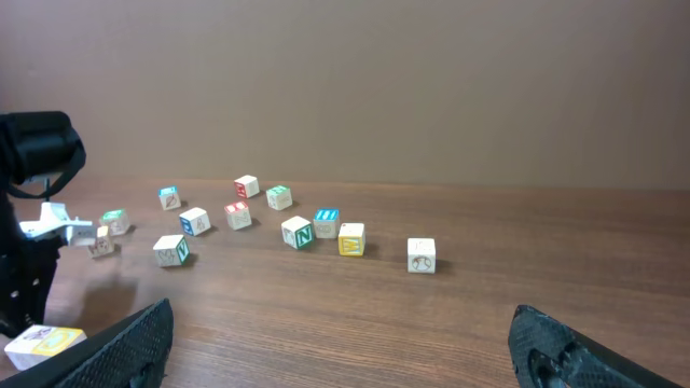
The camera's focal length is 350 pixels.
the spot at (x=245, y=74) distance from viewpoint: 628 mm.
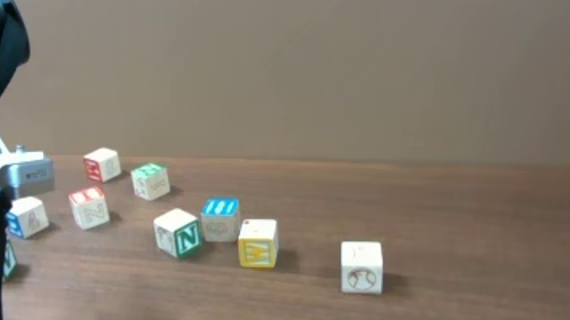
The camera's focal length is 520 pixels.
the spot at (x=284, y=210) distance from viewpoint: 533 mm.
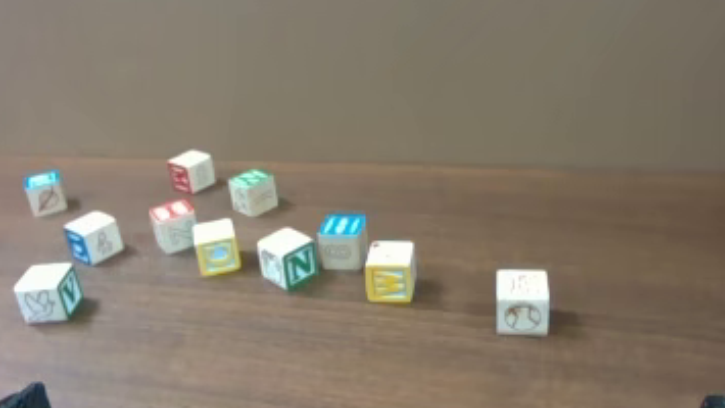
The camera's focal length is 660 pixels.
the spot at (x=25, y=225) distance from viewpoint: 609 mm.
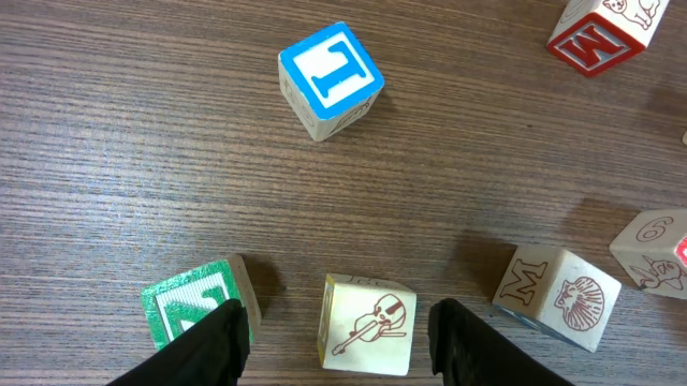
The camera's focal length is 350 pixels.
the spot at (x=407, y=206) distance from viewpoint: 161 mm.
